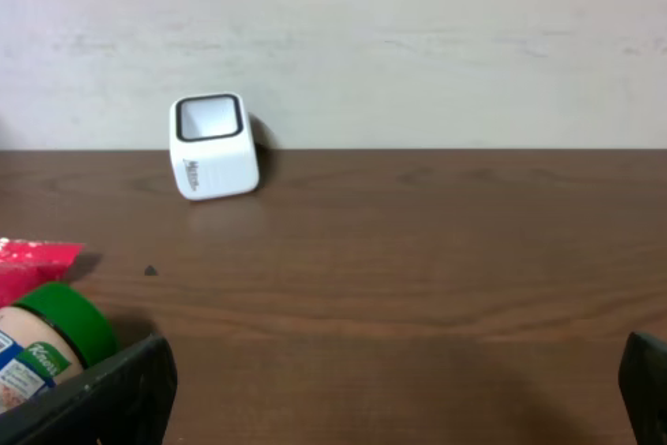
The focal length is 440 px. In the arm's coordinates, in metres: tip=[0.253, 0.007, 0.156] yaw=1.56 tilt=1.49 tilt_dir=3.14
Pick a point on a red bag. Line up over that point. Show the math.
Red bag: pixel (6, 265)
Spot straight below the gripper: below the picture
Offset right in the picture: about -0.305 m
Offset up in the picture: about 0.208 m
Picture right, in the arm's axes = (cos(yaw), sin(yaw)) = (cos(1.56), sin(1.56)) = (0.011, 1.000)
Picture up, in the arm's axes = (-sin(yaw), cos(yaw)) = (-1.000, 0.011)
Move = offset right * picture right + offset up * picture up = -0.305 * (0.011, 1.000) + 0.208 * (-1.000, 0.011) = (-0.211, -0.303) m
Goal = tip + move = (0.253, 0.007) + (-0.211, -0.303) = (0.042, -0.296) m
Distance to move = sqrt((-0.211)^2 + (-0.303)^2) = 0.369 m
Lined up before moving (within 0.02 m)? 0.369 >= 0.02, so no
